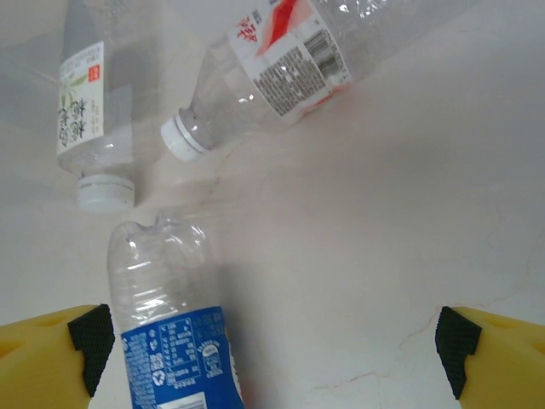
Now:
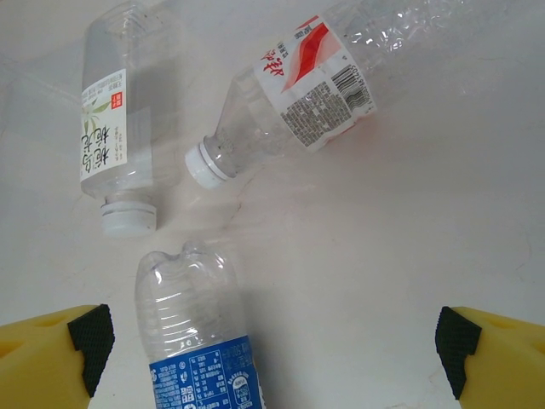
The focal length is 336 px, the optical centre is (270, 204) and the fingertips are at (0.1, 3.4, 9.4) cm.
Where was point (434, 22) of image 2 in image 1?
out of view
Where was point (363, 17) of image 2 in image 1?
out of view
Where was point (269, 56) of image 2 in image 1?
[243, 23]
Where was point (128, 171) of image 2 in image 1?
[104, 144]
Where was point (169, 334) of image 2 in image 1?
[140, 302]
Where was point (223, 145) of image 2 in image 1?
[198, 115]
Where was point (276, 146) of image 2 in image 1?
[250, 115]
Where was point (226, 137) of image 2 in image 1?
[201, 107]
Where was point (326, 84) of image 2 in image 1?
[298, 49]
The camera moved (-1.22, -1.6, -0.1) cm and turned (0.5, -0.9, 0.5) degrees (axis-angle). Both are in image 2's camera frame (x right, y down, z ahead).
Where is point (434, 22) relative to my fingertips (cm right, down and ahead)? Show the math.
Same point in image 1: out of view, so can't triangulate
Depth ≈ 21.5 cm
Right of the camera ≈ 10.6 cm
Down from the camera ≈ -11.8 cm
From the fingertips = (right, down, depth) - fingertips = (10.6, -11.8, 21.5) - (0.1, 3.4, 9.4) = (10.5, -15.2, 12.1) cm
Would closing now pinch that exact spot? no
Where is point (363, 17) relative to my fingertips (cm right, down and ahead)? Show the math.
Same point in image 1: out of view, so can't triangulate
Depth ≈ 17.0 cm
Right of the camera = (x - centre x) * depth / focal length = (363 - 270) * 17.0 / 336 = 4.7 cm
Down from the camera = (y - centre y) * depth / focal length = (17 - 204) * 17.0 / 336 = -9.5 cm
From the fingertips = (right, down, depth) - fingertips = (4.7, -9.5, 17.0) - (0.1, 3.4, 9.4) = (4.6, -12.9, 7.6) cm
Would closing now pinch that exact spot? no
